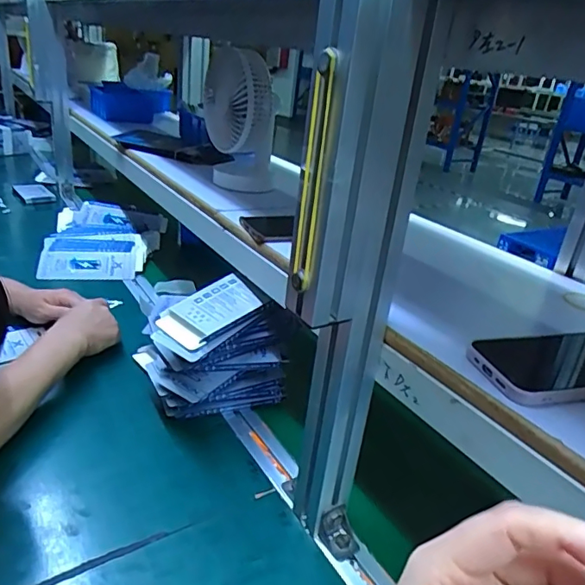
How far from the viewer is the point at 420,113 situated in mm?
355

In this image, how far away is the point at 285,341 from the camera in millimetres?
666

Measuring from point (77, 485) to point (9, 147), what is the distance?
1702 millimetres

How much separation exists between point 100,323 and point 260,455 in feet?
1.000

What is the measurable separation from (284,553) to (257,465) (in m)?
0.111

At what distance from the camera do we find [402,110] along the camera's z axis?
0.352m

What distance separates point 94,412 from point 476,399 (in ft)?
1.588

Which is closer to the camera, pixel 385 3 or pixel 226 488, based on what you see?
pixel 385 3

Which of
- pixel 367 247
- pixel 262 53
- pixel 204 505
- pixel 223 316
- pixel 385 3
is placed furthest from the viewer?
pixel 262 53

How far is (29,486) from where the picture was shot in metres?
0.536

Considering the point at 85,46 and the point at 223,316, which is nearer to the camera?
the point at 223,316

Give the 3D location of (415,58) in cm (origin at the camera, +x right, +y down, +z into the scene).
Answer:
(8.0, -15.3, 33.5)

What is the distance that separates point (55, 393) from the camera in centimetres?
68.7

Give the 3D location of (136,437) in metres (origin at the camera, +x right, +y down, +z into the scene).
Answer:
(-0.186, 0.173, 0.612)

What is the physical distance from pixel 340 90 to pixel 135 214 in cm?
93.3

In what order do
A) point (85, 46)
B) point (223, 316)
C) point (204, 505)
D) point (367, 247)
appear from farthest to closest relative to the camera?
point (85, 46), point (223, 316), point (204, 505), point (367, 247)

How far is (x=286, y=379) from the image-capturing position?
2.307 feet

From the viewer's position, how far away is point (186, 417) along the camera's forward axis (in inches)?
25.50

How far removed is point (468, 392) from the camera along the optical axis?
0.375 metres

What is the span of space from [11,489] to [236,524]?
23.7 centimetres

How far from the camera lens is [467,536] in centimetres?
19.9

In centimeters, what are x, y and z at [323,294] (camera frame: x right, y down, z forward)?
(2.3, 0.2, 38.8)

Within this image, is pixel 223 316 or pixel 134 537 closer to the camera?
pixel 134 537
